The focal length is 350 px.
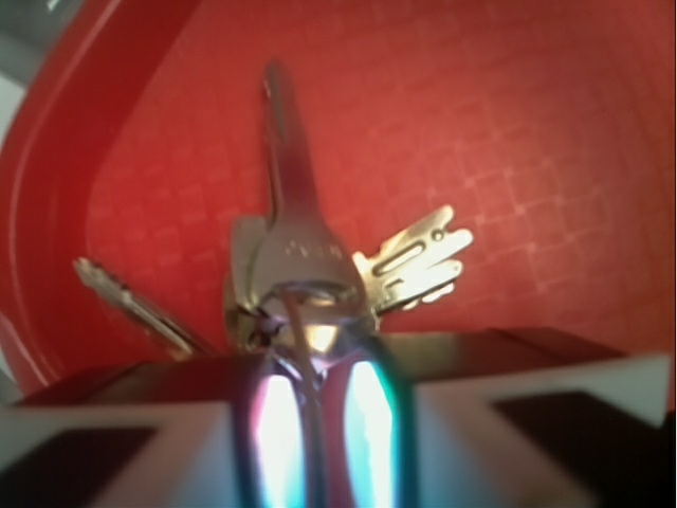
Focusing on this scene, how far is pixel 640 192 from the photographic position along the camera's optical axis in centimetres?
6.8

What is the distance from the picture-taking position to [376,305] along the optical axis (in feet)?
0.231

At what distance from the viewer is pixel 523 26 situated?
0.073m

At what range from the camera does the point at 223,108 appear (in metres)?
0.082

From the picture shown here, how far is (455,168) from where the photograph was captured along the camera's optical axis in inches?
2.90

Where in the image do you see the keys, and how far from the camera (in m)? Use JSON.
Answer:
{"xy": [302, 249], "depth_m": 0.063}

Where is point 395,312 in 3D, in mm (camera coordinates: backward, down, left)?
(-73, 11, -15)

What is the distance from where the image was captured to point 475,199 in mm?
73

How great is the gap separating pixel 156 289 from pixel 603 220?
0.100 meters

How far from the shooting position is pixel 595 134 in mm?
70

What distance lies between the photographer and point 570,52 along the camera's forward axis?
72mm

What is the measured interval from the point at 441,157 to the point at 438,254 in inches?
0.83

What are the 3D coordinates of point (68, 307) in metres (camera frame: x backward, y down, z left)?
(-0.076, 0.011, 0.058)

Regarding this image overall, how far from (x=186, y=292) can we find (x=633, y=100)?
4.32 inches

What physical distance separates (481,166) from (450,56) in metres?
0.026
